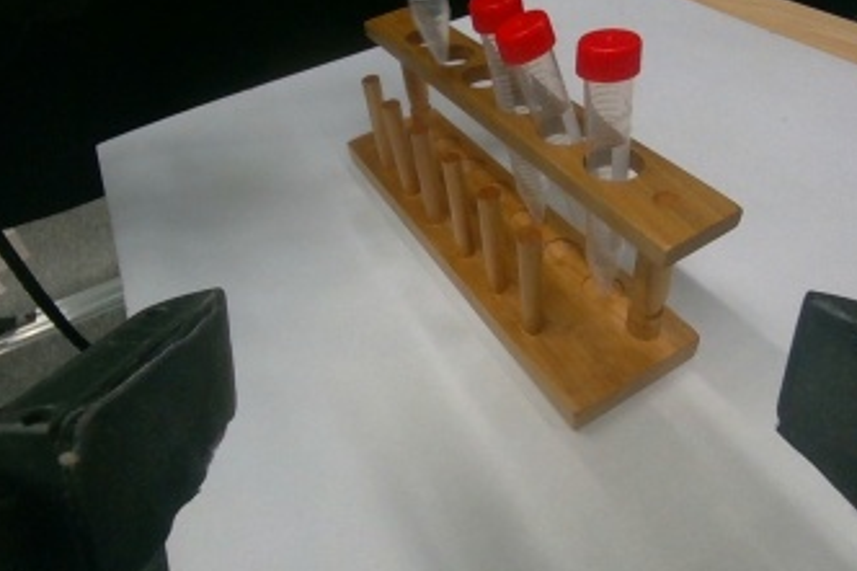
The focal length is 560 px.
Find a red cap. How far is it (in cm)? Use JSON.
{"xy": [610, 47], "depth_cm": 17.9}
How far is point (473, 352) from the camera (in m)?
0.266
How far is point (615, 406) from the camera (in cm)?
23.8
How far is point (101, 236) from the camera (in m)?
1.453
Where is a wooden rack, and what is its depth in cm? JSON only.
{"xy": [594, 342], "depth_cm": 24.3}
